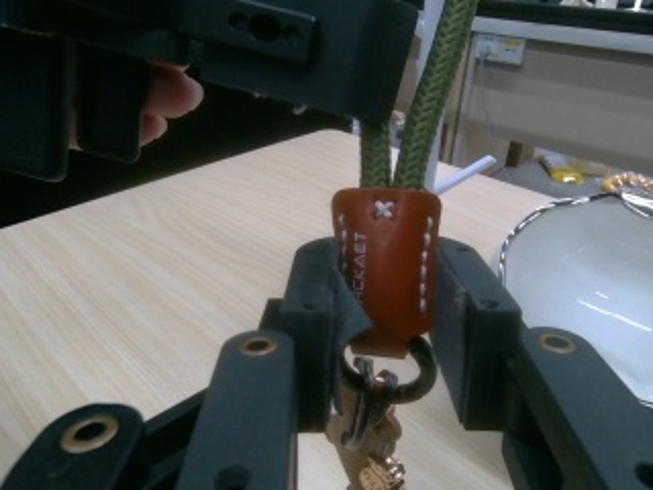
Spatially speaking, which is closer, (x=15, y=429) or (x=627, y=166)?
(x=15, y=429)

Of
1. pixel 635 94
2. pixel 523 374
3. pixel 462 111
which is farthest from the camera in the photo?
pixel 462 111

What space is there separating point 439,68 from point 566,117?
1.65 metres

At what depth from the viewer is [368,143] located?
0.09m

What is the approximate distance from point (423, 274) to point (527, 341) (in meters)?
0.02

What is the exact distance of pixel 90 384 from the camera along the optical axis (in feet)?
0.91

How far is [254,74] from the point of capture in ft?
0.29

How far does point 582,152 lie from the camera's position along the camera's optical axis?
148.7cm

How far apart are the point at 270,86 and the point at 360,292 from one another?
45mm

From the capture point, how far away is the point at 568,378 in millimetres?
60

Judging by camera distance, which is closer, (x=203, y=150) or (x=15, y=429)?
(x=15, y=429)

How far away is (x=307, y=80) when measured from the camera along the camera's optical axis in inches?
3.43

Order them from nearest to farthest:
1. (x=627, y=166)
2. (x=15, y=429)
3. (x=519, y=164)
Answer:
(x=15, y=429)
(x=627, y=166)
(x=519, y=164)

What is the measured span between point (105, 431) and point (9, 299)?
358 mm

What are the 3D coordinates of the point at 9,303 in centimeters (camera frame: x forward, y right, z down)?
(34.0, -23.8, 4.4)

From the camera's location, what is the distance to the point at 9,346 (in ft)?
1.00

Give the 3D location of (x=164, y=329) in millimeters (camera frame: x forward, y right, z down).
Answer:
(319, -115, 60)

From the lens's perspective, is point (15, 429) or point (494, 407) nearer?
point (494, 407)

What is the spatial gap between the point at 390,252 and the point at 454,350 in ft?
0.07

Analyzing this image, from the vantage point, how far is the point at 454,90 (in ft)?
5.50

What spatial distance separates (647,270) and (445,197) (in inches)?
10.47

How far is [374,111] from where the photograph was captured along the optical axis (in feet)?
0.26

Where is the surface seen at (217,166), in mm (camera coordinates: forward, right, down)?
(569, -138, -100)
